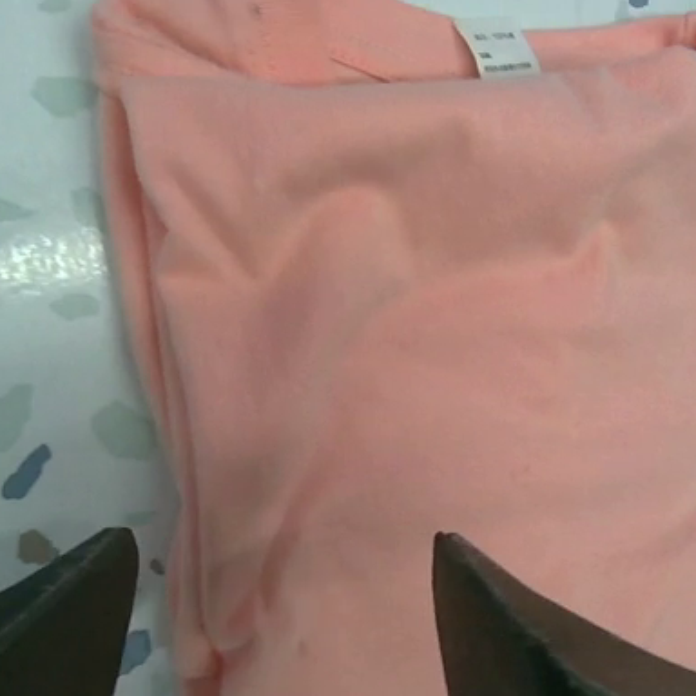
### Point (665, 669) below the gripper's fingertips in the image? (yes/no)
yes

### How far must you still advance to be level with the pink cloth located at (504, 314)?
~8.0cm

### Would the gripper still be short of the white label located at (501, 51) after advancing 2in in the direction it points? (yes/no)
yes

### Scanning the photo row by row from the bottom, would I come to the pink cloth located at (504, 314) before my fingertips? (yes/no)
no

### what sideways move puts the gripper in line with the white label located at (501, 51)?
right by 6.5cm

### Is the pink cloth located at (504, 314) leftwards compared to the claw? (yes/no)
no

